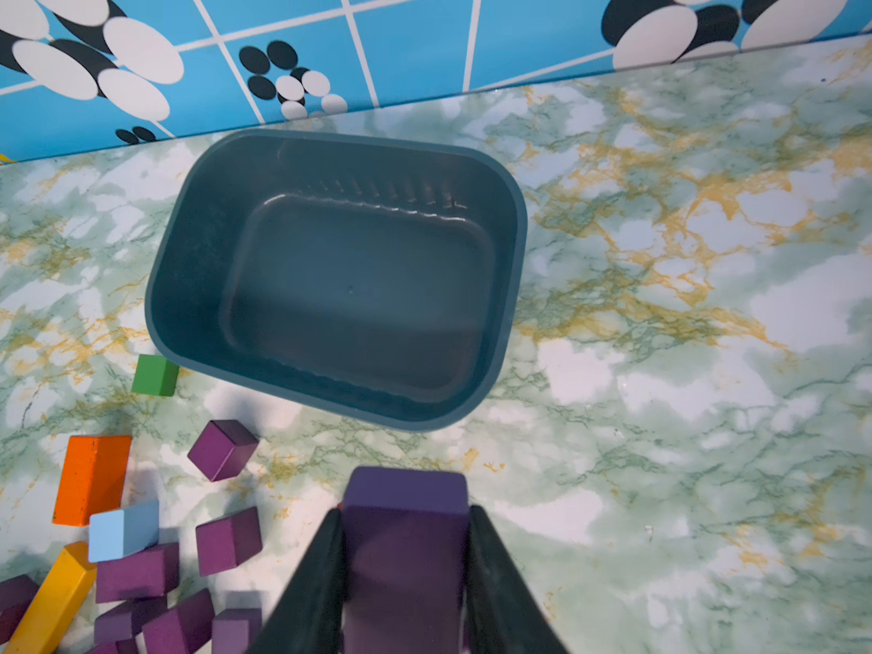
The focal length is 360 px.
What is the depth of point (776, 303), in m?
0.235
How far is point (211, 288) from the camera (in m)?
0.294
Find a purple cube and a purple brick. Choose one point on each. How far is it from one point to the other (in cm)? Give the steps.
Purple cube: pixel (225, 446), depth ~ 25.5 cm
Purple brick: pixel (141, 575), depth ~ 26.0 cm
Difference in the image plane ~ 10.8 cm
Depth difference = 26.0 - 25.5 = 0.5 cm
Distance = sqrt(difference in the image plane**2 + depth difference**2) = sqrt(10.8**2 + 0.5**2) = 10.8 cm
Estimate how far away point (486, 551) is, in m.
0.070
